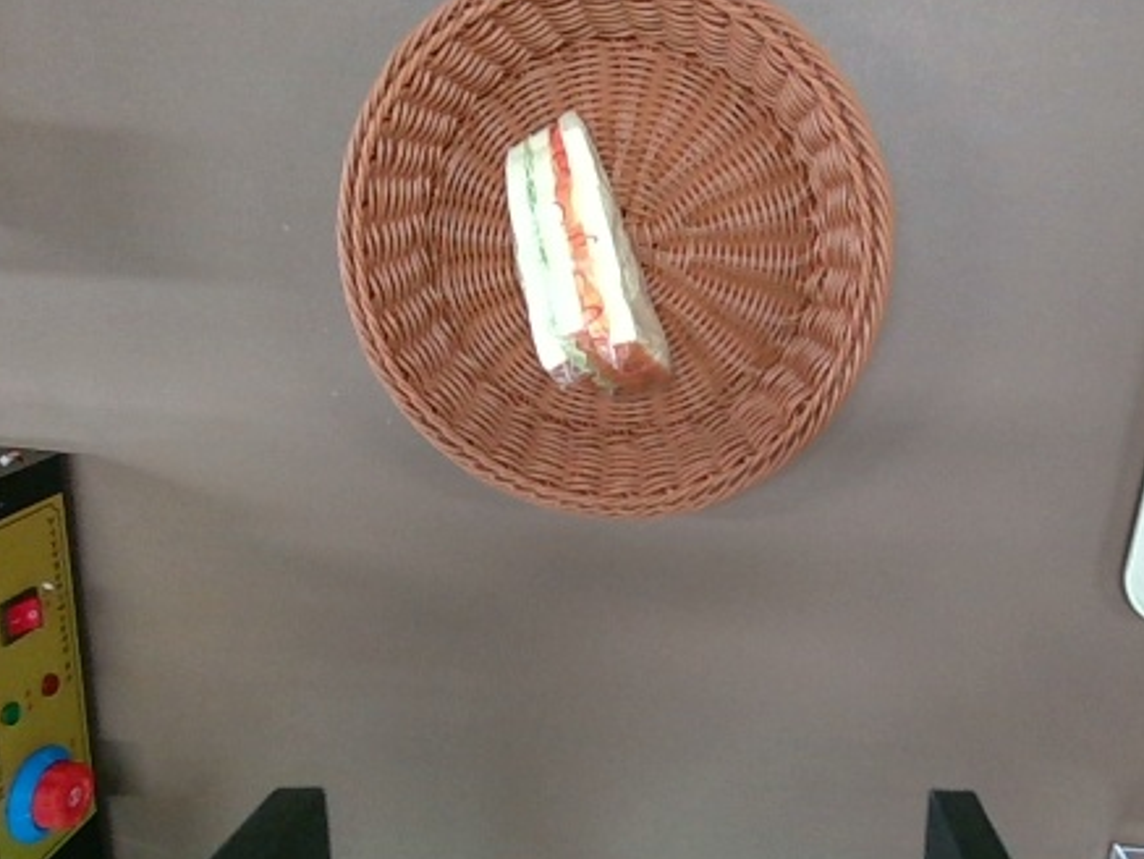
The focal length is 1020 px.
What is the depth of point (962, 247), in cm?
58.1
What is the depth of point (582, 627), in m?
0.655
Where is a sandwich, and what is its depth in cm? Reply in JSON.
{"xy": [582, 257], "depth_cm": 49.6}
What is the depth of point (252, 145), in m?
0.580
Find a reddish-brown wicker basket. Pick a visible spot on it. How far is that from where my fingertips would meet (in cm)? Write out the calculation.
Where the fingertips would meet: pixel (636, 805), depth ~ 16.3 cm
Reddish-brown wicker basket: pixel (770, 378), depth ~ 59.2 cm
Forward = object depth - fingertip depth = 59.2 - 16.3 = 42.9 cm
Right of the fingertips ~ 4.7 cm
Down from the fingertips ~ -11.1 cm
Distance = sqrt(forward**2 + right**2 + down**2) = sqrt(42.9**2 + 4.7**2 + (-11.1)**2) = 44.6 cm
